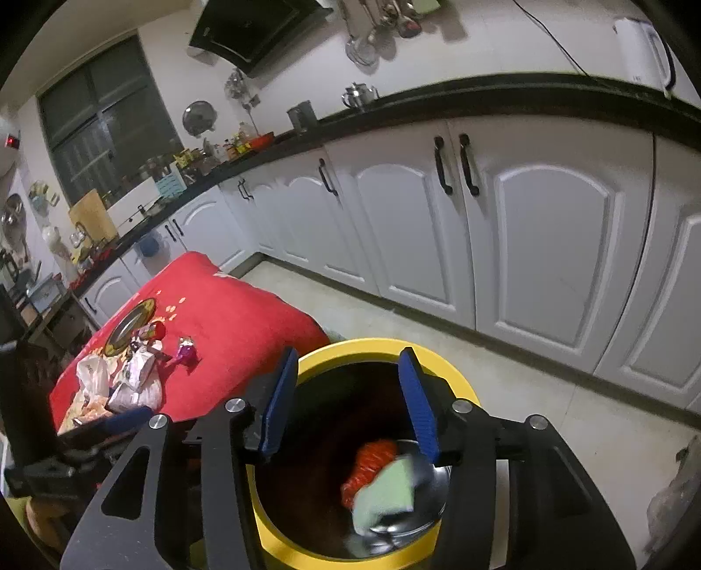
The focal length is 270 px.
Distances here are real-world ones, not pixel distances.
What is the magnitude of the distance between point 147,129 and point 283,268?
1780 mm

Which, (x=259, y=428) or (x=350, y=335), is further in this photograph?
(x=350, y=335)

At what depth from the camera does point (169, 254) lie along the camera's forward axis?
1.457 m

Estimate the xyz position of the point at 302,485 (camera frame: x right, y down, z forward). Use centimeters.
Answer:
(-6.7, 29.2, 31.5)

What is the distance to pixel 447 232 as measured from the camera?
596mm

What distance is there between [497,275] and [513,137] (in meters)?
0.320

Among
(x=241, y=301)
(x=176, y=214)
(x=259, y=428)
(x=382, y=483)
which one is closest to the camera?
(x=259, y=428)

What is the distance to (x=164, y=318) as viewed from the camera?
1.465 ft

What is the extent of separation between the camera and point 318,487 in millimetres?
337

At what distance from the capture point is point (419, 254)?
71.9cm

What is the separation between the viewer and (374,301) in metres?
1.163

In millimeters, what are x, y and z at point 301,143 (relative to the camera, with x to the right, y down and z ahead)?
(-143, -439, 728)

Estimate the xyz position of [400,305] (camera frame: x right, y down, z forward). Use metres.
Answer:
(0.211, 0.074, 1.084)

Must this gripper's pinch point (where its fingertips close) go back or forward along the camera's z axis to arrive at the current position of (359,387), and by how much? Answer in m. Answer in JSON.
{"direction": "forward", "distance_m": 0.215}

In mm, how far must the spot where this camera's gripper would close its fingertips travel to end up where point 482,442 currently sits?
79

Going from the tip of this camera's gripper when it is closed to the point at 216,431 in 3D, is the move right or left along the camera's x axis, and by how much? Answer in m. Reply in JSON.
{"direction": "left", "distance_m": 0.041}

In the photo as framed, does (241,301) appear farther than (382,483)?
Yes

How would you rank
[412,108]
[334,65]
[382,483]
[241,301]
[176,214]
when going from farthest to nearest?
[176,214] > [334,65] > [412,108] > [241,301] > [382,483]

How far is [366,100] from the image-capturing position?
0.944 m

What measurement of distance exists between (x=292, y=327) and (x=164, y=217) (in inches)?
62.88

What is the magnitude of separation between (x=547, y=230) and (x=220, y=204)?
5.848 ft

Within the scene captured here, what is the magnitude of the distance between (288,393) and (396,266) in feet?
2.493

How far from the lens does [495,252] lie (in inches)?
20.55

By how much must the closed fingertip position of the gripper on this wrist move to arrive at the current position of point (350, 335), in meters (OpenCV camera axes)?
(0.006, 0.155, 0.945)

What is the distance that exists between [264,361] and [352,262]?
2.444 feet

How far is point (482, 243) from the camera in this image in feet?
1.762

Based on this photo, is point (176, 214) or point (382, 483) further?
point (176, 214)
